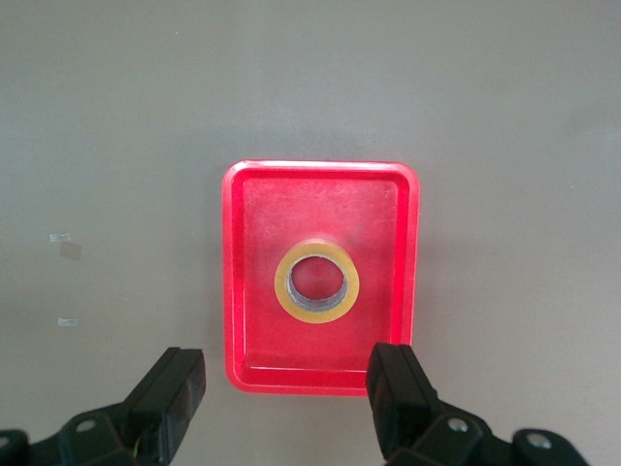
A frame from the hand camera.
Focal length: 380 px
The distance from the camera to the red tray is 53.3 cm.
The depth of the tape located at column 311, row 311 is 51.0 cm.
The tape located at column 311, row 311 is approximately 11.1 cm in width.
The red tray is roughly 26.2 cm across.
